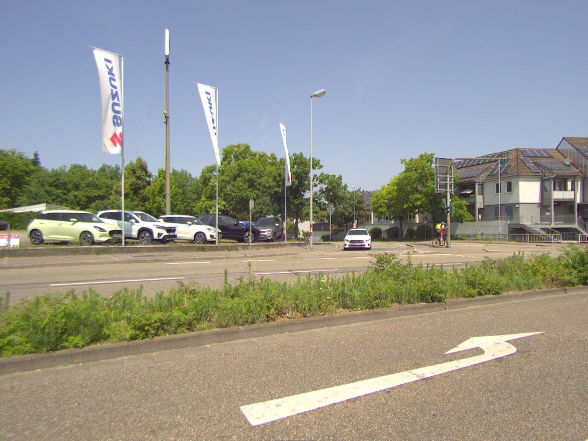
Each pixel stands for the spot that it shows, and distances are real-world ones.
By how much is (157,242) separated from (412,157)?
44.5 metres

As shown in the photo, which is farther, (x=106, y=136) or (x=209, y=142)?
(x=209, y=142)

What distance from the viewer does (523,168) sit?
44.1 metres

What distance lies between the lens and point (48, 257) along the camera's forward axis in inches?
480

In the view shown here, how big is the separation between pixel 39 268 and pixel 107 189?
61.8 metres

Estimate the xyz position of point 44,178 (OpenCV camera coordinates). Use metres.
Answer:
(-41.93, -6.84, 61.06)

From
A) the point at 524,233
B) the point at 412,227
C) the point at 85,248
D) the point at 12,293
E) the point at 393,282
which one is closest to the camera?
the point at 393,282

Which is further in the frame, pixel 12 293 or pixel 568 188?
pixel 568 188

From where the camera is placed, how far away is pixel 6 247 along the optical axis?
12.7 m

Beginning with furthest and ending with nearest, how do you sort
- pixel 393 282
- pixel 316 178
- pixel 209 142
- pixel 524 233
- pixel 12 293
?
1. pixel 524 233
2. pixel 316 178
3. pixel 209 142
4. pixel 12 293
5. pixel 393 282

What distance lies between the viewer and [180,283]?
8500 millimetres

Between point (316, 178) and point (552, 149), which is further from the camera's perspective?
point (552, 149)

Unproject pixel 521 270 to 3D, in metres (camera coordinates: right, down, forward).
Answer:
(5.70, 1.20, 9.01)

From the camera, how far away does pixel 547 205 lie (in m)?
43.0

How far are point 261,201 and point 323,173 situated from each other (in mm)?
7945

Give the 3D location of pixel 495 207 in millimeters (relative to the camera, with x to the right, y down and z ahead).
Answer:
(26153, -1597, 46894)

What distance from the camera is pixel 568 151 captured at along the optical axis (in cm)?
4642

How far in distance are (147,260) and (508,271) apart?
11.1 metres

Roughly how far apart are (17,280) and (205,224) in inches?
446

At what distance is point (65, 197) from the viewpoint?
62985 millimetres

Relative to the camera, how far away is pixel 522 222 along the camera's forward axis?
41.9 meters

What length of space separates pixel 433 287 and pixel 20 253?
13775 millimetres

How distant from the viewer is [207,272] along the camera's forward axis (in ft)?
33.0
